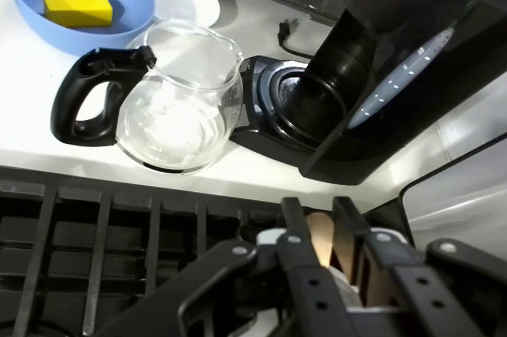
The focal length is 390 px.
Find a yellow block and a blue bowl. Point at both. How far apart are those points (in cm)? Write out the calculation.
Yellow block: at (77, 10), depth: about 50.5 cm
Blue bowl: at (67, 40), depth: about 46.4 cm
Offset in the image plane: about 5.4 cm
Depth offset = 50.5 - 46.4 = 4.1 cm
Straight-line distance = sqrt(offset in the image plane^2 + depth offset^2) = sqrt(5.4^2 + 4.1^2) = 6.8 cm
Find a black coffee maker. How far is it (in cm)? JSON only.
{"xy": [397, 91], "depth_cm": 40.7}
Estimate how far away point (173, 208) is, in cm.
41.7
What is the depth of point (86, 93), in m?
0.35
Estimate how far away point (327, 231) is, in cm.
16.3
